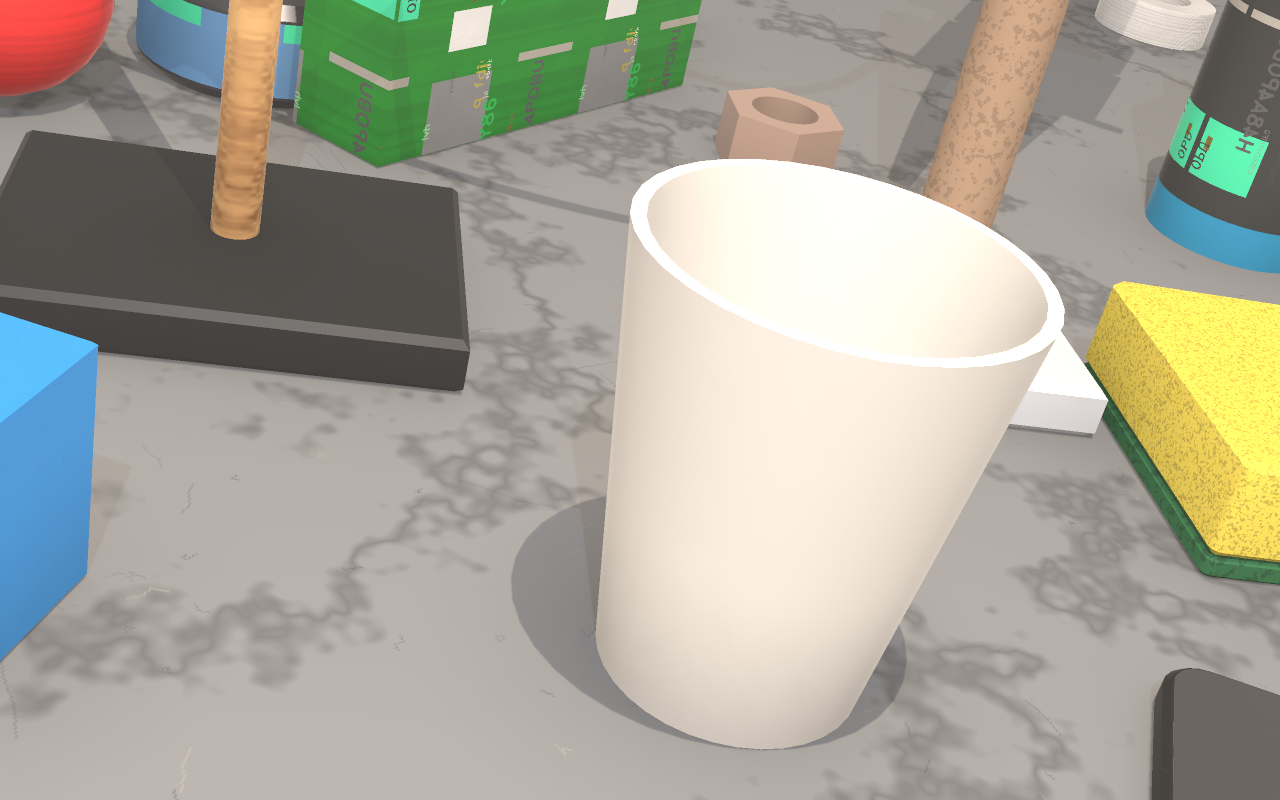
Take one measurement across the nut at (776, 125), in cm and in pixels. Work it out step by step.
Real span ≈ 4.4 cm
Endpoints: (720, 120), (843, 131)
Span in pixels = sqrt((843 - 720)^2 + (131 - 120)^2) = 123 px
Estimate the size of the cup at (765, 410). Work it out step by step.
Real span ≈ 11.4 cm
Endpoints: (616, 684), (890, 184)
Span in pixels = sqrt((890 - 616)^2 + (684 - 184)^2) = 570 px
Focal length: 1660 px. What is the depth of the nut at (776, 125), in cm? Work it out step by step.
Distance from the camera = focal length * real span / span in pixels = 1660 * 4.4 / 123 = 59.4 cm
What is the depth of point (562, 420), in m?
0.41
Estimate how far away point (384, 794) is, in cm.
29.2
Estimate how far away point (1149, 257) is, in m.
0.59
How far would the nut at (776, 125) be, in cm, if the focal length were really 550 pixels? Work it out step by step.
Distance from the camera = focal length * real span / span in pixels = 550 * 4.4 / 123 = 19.7 cm
